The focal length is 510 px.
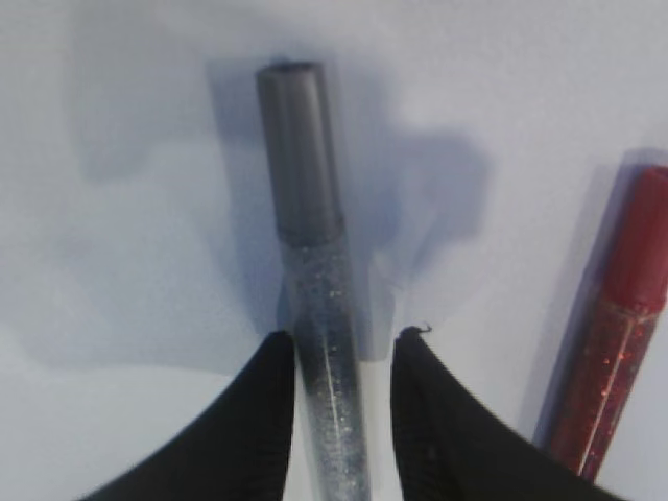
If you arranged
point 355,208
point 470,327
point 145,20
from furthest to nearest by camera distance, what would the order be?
point 470,327 → point 355,208 → point 145,20

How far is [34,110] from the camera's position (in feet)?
0.311

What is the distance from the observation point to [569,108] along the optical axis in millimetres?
111

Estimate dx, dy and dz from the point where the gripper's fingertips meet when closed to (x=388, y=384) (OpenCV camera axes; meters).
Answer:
(0.012, 0.009, 0.017)

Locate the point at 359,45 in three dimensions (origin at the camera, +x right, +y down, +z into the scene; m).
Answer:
(0.005, -0.036, 0.099)

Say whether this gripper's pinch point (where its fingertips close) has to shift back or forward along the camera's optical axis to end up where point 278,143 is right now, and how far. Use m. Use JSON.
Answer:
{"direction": "back", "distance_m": 0.021}

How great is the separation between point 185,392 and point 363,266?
55 mm

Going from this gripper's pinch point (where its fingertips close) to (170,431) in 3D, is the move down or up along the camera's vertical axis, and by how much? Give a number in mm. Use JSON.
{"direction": "down", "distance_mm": 19}

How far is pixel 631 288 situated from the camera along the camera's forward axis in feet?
0.406

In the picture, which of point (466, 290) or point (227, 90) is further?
point (466, 290)

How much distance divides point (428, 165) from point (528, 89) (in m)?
0.025

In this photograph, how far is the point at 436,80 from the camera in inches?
4.10

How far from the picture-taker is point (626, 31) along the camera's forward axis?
10.6 cm

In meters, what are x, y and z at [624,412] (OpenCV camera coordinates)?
(0.089, 0.055, 0.159)

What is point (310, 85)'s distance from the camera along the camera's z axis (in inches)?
3.75

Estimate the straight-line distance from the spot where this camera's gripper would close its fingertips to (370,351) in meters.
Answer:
0.013

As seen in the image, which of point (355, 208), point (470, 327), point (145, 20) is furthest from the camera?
point (470, 327)

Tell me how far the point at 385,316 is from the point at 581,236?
5.2cm

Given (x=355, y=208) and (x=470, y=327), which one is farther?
(x=470, y=327)

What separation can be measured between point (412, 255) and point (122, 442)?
0.088 metres

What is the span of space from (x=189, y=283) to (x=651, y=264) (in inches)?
4.17

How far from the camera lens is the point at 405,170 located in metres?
0.111

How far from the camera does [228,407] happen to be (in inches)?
3.37

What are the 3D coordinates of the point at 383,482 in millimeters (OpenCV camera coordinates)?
(15, 75, 155)

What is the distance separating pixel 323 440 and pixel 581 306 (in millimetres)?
75

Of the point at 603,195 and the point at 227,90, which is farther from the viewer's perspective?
the point at 603,195

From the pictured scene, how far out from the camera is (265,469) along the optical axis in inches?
3.28
